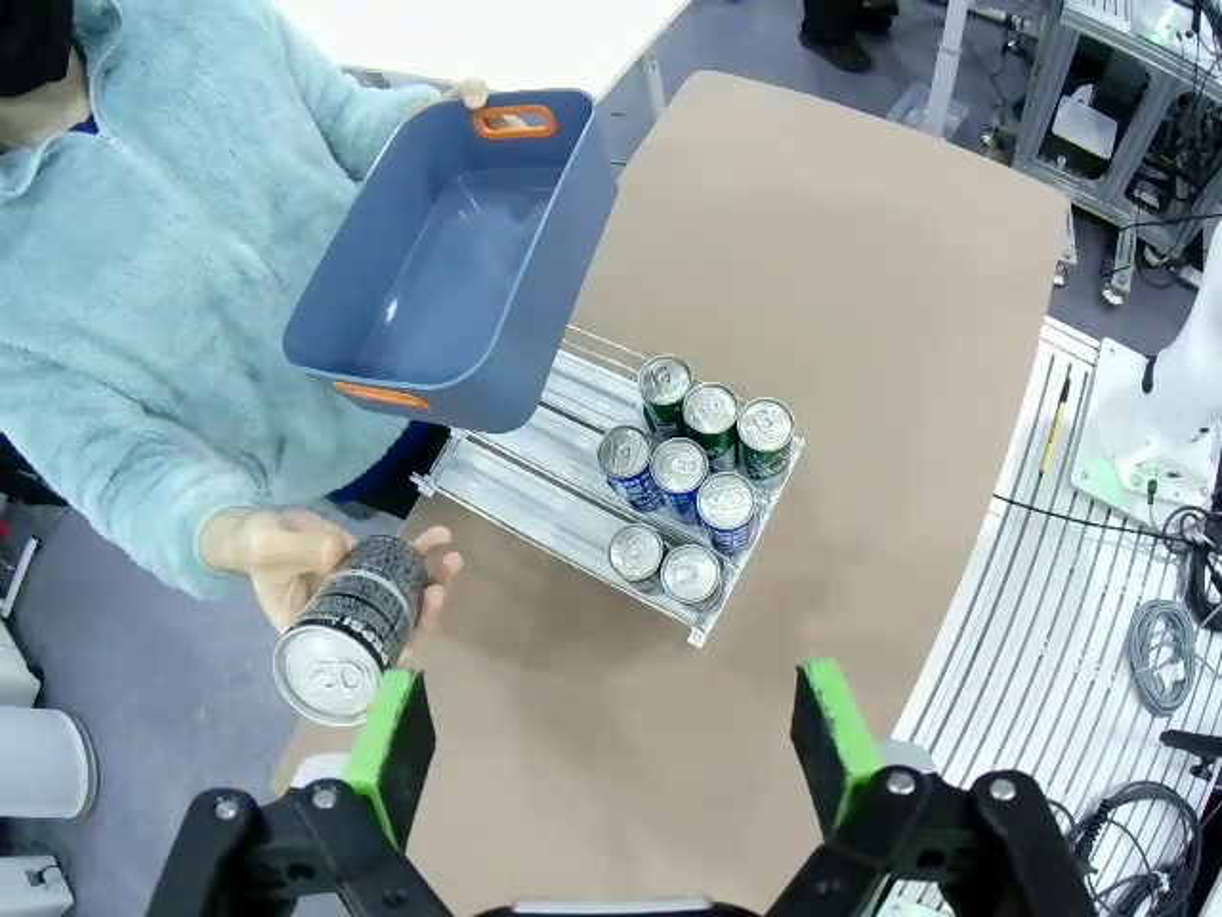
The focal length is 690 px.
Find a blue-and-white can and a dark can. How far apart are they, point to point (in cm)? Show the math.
Blue-and-white can: at (680, 463), depth: about 60.6 cm
Dark can: at (711, 405), depth: about 61.9 cm
Difference in the image plane: about 6.0 cm
Depth difference = 61.9 - 60.6 = 1.3 cm
Distance = sqrt(difference in the image plane^2 + depth difference^2) = sqrt(6.0^2 + 1.3^2) = 6.1 cm
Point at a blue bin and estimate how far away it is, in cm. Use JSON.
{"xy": [440, 300], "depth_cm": 60.4}
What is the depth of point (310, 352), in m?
0.536
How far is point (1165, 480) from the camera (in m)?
0.713
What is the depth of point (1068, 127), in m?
1.476
